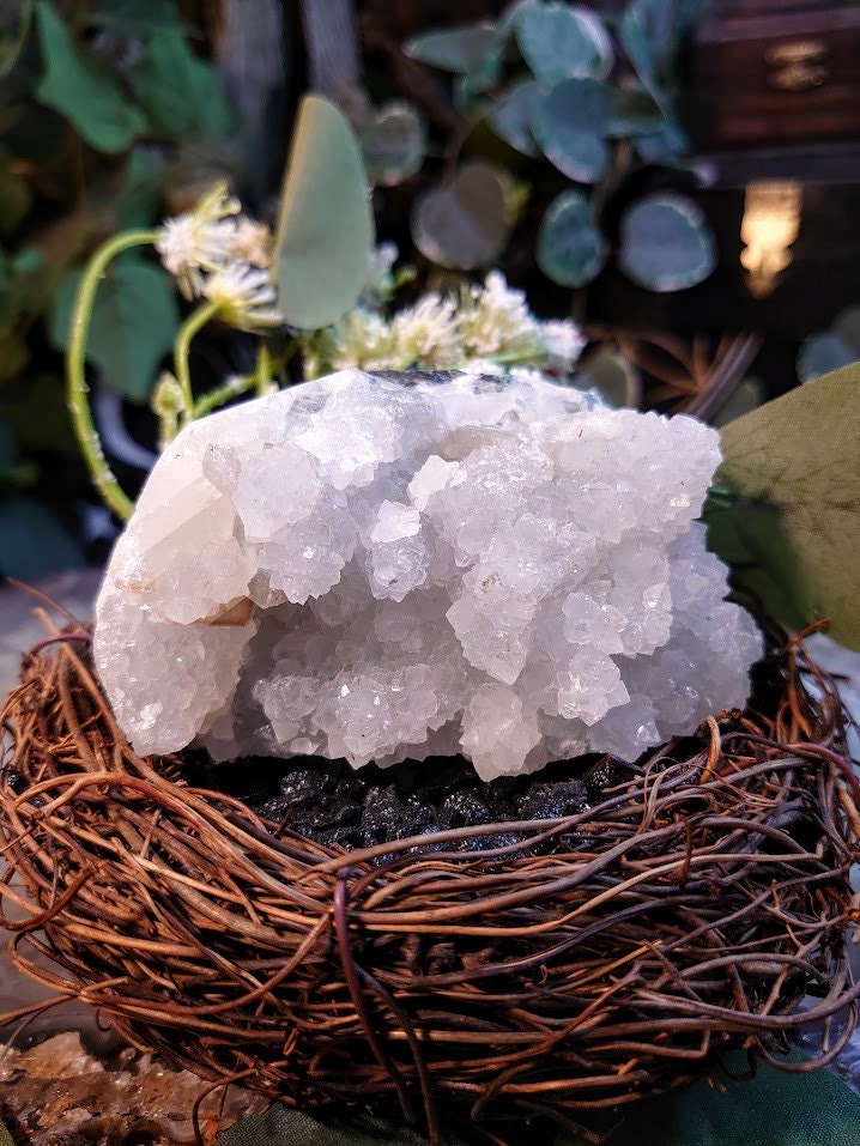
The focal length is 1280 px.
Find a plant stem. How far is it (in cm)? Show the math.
Location: (80, 374)
Edges: (104, 242), (116, 515)
Size in the image = √((116 - 104)² + (515 - 242)²) = 273 px
True size ≈ 4.4 cm
Distance from the camera = focal length · true size / size in the image = 1280 · 4.4 / 273 = 20.6 cm
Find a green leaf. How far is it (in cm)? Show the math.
Location: (322, 220)
Edges: (318, 328), (327, 101)
Size in the image = √((327 - 318)² + (328 - 101)²) = 227 px
True size ≈ 3.8 cm
Distance from the camera = focal length · true size / size in the image = 1280 · 3.8 / 227 = 21.4 cm
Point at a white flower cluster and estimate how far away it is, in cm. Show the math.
Location: (452, 335)
Edges: (318, 343), (579, 331)
Size in the image = √((579 - 318)² + (343 - 331)²) = 261 px
True size ≈ 4.5 cm
Distance from the camera = focal length · true size / size in the image = 1280 · 4.5 / 261 = 22.1 cm
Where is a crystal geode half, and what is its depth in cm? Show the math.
Location: (421, 581)
Edges: (100, 595), (722, 571)
Size in the image = √((722 - 100)² + (595 - 571)²) = 622 px
True size ≈ 7.7 cm
Distance from the camera = focal length · true size / size in the image = 1280 · 7.7 / 622 = 15.8 cm
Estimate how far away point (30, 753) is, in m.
0.166
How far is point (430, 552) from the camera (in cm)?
15.8
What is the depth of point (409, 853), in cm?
14.4
